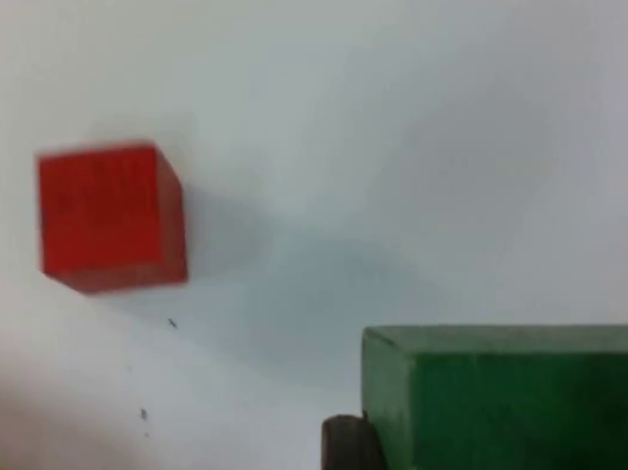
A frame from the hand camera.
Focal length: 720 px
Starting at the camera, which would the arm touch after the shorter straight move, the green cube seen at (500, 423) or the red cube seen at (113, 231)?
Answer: the green cube
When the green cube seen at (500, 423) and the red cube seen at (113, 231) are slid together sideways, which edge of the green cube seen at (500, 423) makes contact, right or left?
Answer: left
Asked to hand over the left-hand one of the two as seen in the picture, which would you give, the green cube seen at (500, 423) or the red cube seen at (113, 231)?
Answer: the red cube
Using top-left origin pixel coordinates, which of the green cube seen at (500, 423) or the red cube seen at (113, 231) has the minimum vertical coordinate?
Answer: the red cube
